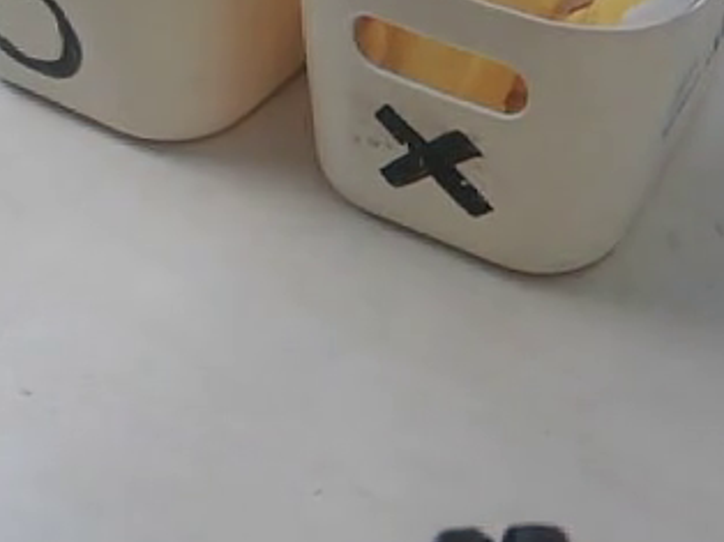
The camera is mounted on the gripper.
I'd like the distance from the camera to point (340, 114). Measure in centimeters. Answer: It's 50.0 centimetres away.
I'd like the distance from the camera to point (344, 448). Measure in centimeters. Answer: It's 45.1 centimetres away.
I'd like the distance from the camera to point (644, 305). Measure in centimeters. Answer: It's 50.6 centimetres away.
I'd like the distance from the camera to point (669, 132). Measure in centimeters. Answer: It's 51.2 centimetres away.
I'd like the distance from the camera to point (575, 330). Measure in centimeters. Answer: It's 49.5 centimetres away.
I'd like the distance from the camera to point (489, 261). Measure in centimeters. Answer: It's 52.1 centimetres away.
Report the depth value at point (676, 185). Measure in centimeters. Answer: Approximately 56.3 centimetres.
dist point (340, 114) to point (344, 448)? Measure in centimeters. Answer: ~14.7 centimetres
